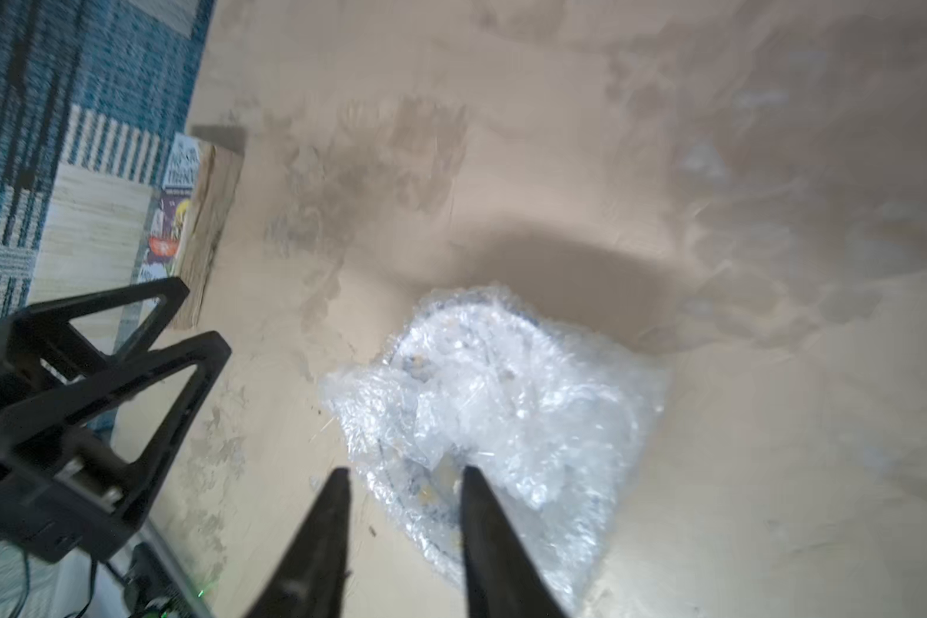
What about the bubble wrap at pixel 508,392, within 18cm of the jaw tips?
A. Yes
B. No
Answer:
A
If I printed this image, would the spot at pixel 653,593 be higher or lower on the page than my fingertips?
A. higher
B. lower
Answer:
B
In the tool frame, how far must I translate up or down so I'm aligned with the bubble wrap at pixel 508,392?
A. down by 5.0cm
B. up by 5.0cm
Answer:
A
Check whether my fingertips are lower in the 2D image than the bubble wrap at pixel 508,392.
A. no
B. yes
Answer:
B
